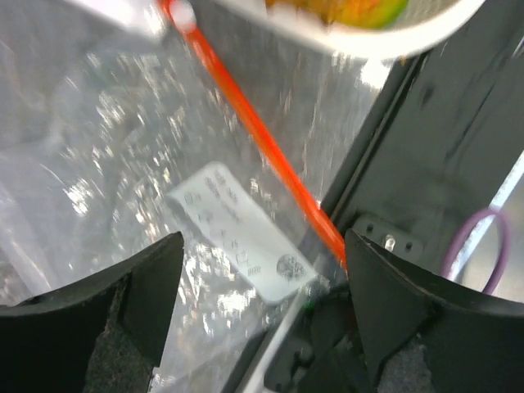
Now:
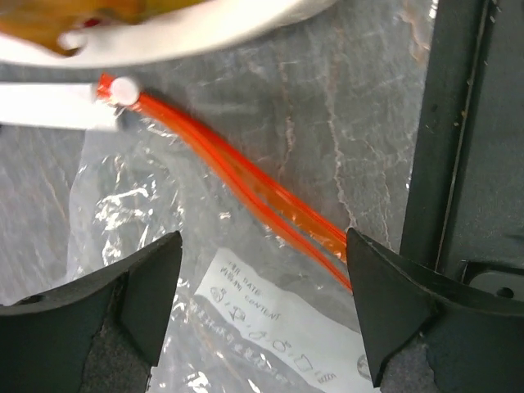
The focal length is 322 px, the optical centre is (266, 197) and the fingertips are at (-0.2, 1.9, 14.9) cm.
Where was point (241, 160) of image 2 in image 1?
[250, 105]
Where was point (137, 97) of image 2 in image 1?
[192, 29]
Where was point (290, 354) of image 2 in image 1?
[234, 251]
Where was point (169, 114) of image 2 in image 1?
[211, 48]
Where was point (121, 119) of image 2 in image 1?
[164, 36]
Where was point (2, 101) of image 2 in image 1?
out of view
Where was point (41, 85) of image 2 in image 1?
out of view
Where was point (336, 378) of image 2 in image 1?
[260, 270]
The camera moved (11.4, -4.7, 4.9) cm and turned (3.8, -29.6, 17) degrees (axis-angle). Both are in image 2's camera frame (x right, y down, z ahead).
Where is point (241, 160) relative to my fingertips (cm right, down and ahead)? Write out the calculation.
Same point in image 1: (250, 105)
Lens distortion: small
Without the rotation = (250, 105) rotated by (-3.8, 29.6, -17) degrees = (397, 104)
Disparity in x = 397 - 241 = 156 px
Pixels from centre = 397 - 266 = 131 px
Depth = (focal length * move right - pixels from centre * move ahead) / disparity = (322 * 11.4 - 131 * 4.9) / 156 = (3670.8 - 641.9) / 156 = 3028.9 / 156 = 19.4 cm
Right of the camera = (x - centre x) * depth / focal length = (241 - 266) * 19.4 / 322 = -1.5 cm
Down from the camera = (y - centre y) * depth / focal length = (160 - 197) * 19.4 / 322 = -2.2 cm
Offset = (right, down, depth) - fingertips = (-1.5, -2.2, 19.4) - (-0.2, 1.9, 14.9) = (-1.3, -4.1, 4.5) cm
Would the fingertips close on that exact spot? no
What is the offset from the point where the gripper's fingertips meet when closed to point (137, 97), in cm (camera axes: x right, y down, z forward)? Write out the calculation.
Same point in image 1: (192, 29)
Lens distortion: small
Without the rotation = (192, 29) rotated by (-3.8, 29.6, -17) degrees = (318, 61)
Disparity in x = 318 - 137 = 181 px
Pixels from centre = 318 - 266 = 52 px
Depth = (focal length * move right - pixels from centre * move ahead) / disparity = (322 * 11.4 - 52 * 4.9) / 181 = (3670.8 - 254.8) / 181 = 3416 / 181 = 18.9 cm
Right of the camera = (x - centre x) * depth / focal length = (137 - 266) * 18.9 / 322 = -7.6 cm
Down from the camera = (y - centre y) * depth / focal length = (97 - 197) * 18.9 / 322 = -5.9 cm
Offset = (right, down, depth) - fingertips = (-7.6, -5.9, 18.9) - (-0.2, 1.9, 14.9) = (-7.4, -7.8, 4.0) cm
Would the fingertips close on that exact spot? no
